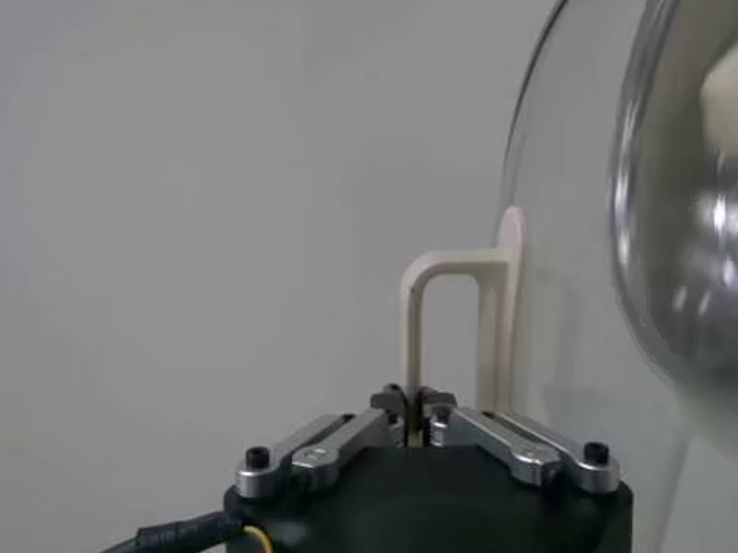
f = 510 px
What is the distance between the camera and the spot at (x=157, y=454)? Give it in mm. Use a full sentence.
The spot at (x=157, y=454) lies at roughly 597 millimetres from the camera.
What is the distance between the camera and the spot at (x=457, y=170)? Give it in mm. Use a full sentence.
The spot at (x=457, y=170) lies at roughly 522 millimetres from the camera.
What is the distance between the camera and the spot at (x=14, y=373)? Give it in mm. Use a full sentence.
The spot at (x=14, y=373) lies at roughly 579 millimetres from the camera.
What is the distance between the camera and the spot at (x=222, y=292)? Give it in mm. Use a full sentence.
The spot at (x=222, y=292) lies at roughly 558 millimetres from the camera.
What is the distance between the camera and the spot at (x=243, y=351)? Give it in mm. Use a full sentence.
The spot at (x=243, y=351) lies at roughly 569 millimetres from the camera.
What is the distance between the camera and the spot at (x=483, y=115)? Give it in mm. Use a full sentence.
The spot at (x=483, y=115) lies at roughly 511 millimetres from the camera.
